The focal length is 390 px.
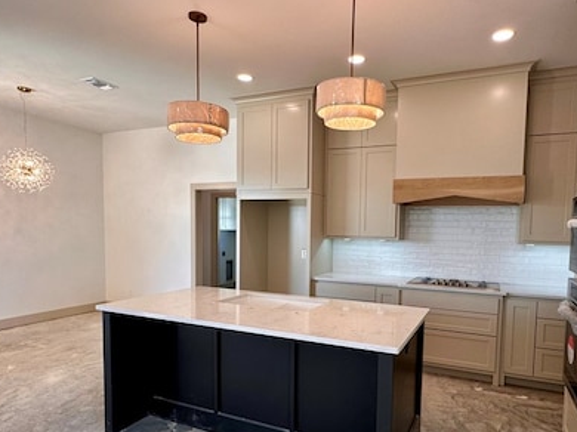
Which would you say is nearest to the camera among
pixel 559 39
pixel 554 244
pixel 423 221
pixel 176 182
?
pixel 559 39

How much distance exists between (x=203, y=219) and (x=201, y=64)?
8.60 feet

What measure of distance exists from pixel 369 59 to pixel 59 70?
2.89 m

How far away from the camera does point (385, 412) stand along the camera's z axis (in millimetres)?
1721

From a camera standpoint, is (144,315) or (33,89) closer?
(144,315)

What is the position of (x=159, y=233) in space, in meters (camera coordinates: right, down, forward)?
(-1.88, 0.30, 6.12)

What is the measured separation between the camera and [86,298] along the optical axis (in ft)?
20.9

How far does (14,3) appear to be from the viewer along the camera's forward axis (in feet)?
9.67

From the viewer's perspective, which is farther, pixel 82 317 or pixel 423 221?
pixel 82 317

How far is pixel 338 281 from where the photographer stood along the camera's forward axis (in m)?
3.97

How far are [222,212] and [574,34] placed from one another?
5594mm

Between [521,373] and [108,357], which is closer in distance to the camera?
[108,357]

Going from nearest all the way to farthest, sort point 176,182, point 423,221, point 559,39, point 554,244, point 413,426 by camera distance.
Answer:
point 413,426
point 559,39
point 554,244
point 423,221
point 176,182

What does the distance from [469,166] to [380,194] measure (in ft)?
3.08

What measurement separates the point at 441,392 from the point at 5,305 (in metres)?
5.49

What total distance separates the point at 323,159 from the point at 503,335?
2553 millimetres

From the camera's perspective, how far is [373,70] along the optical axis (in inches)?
142

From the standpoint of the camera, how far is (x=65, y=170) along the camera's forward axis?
241 inches

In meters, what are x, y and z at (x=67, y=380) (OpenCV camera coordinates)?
(-1.97, 1.52, 3.64)

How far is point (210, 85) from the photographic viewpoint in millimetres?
4262

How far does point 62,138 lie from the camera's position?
20.0 feet

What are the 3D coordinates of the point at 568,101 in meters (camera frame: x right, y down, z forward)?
(2.48, -1.00, 3.27)

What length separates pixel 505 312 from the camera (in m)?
3.22
